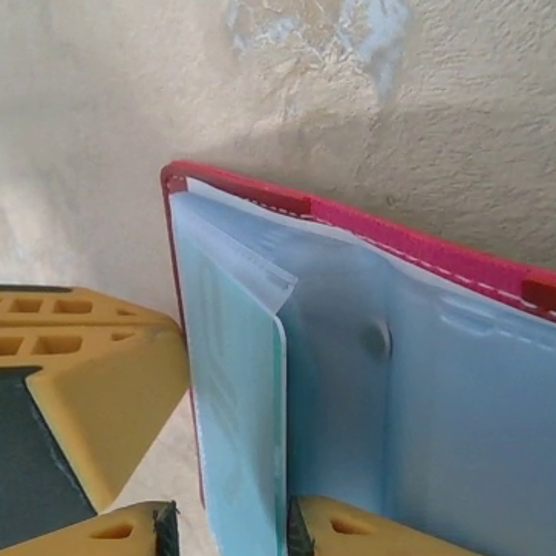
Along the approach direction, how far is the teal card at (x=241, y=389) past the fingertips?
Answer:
About 0.9in
